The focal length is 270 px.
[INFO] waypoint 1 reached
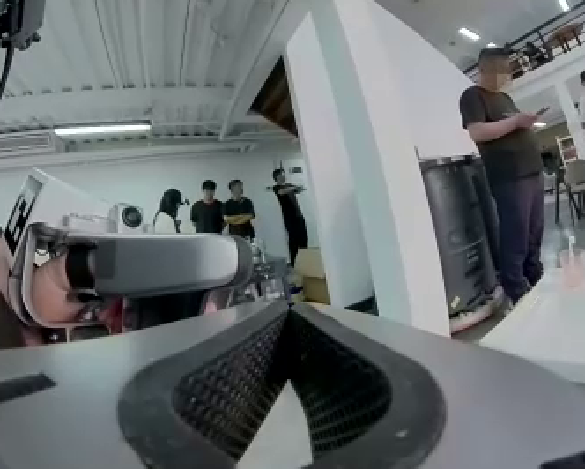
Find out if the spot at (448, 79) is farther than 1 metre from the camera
yes
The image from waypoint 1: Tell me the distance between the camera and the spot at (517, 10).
I'd estimate 3.48 metres.
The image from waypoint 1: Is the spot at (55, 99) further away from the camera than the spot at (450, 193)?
yes
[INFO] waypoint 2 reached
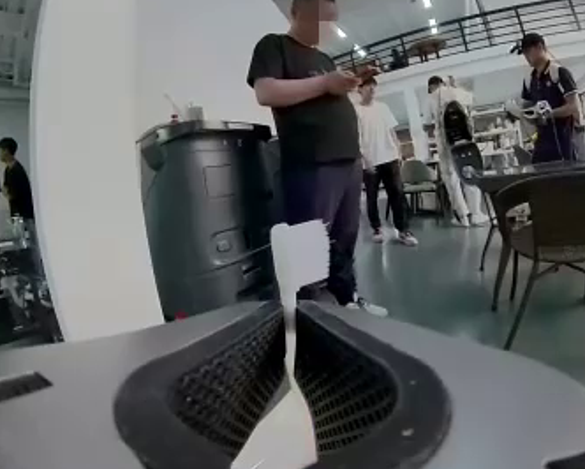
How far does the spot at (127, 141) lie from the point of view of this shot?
The spot at (127, 141) sits about 0.56 metres away.
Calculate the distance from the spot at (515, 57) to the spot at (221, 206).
Around 5.58 metres.
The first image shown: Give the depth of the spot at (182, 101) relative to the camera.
Around 2.68 metres.
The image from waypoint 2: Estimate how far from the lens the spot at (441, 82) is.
The camera is 2.20 metres from the spot at (441, 82).
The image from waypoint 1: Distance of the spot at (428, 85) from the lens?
Its depth is about 2.39 metres.
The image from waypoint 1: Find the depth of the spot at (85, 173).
3.37 metres, roughly.
